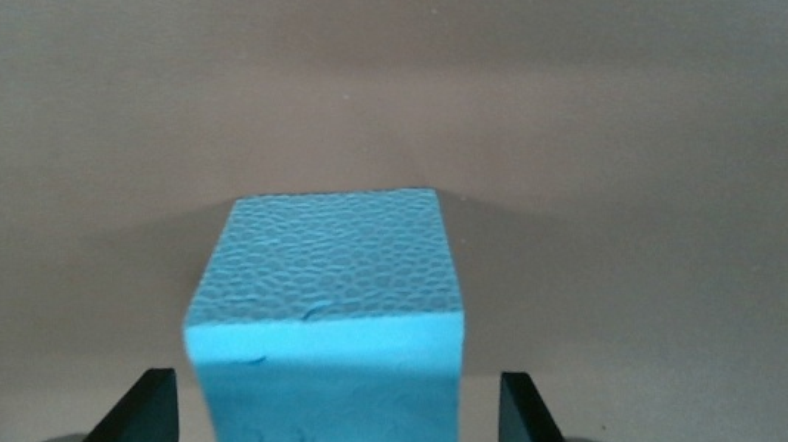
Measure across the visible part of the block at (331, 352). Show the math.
Actual size ~ 5.8 cm
Endpoints: (191, 361), (462, 345)
Size in the image = sqrt((462 - 191)**2 + (361 - 345)**2) = 271 px
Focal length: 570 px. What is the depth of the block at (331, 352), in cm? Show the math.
Depth = focal length * actual size / size in the image = 570 * 5.8 / 271 = 12.2 cm
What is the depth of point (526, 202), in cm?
17.4
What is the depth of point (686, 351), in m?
0.202
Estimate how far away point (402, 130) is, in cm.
16.3
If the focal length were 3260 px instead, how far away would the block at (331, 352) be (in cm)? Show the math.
Depth = focal length * actual size / size in the image = 3260 * 5.8 / 271 = 69.8 cm
